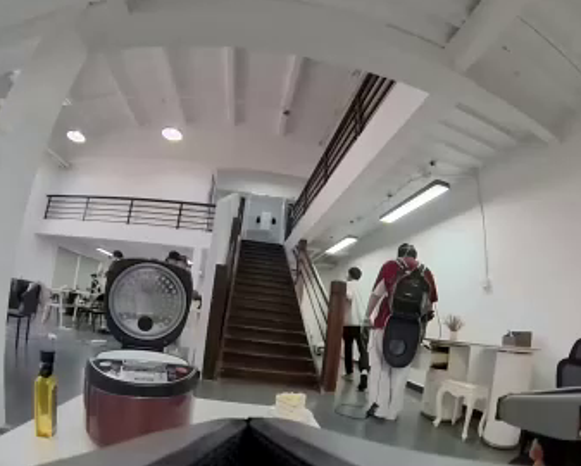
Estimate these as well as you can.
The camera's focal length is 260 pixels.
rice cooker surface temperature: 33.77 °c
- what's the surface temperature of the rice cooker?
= the rice cooker's surface temperature is 33.77 °c.
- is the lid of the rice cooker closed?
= no, it's open.
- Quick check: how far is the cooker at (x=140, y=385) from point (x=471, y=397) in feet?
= 7.5
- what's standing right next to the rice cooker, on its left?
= a bottle of yellow oil with a dark cap is next to the rice cooker.
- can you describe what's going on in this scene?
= it's a big white indoor space with a dark staircase leading up to a railed upper level. in front there's a table with an open red and black rice cooker and a bottle of yellow oil. a couple of people are standing with their backs to the camera on the right, near a white desk and stool.
